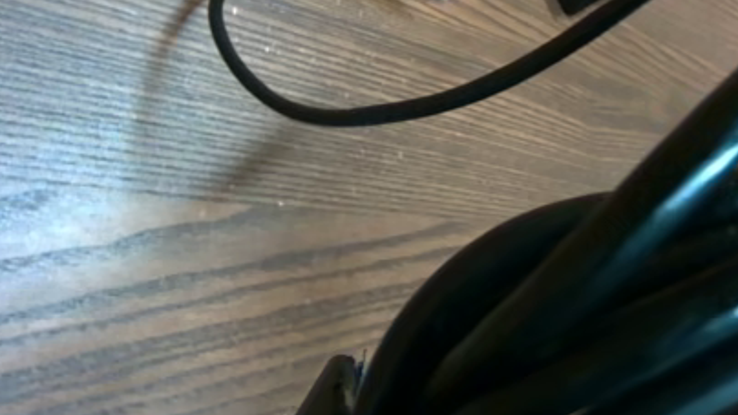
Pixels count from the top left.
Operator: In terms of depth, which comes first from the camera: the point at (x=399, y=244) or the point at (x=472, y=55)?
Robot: the point at (x=399, y=244)
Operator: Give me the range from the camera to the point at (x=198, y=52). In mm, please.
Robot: 231 millimeters
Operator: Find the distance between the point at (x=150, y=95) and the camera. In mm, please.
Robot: 218 millimeters
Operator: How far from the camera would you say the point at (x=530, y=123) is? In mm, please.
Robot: 347 millimeters
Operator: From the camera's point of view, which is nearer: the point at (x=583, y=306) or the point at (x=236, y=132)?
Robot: the point at (x=583, y=306)
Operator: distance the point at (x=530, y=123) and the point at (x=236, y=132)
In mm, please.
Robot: 186 millimeters
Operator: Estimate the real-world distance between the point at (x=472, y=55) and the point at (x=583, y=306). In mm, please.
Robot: 278 millimeters
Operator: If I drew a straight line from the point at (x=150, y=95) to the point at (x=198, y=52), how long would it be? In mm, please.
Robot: 27 millimeters
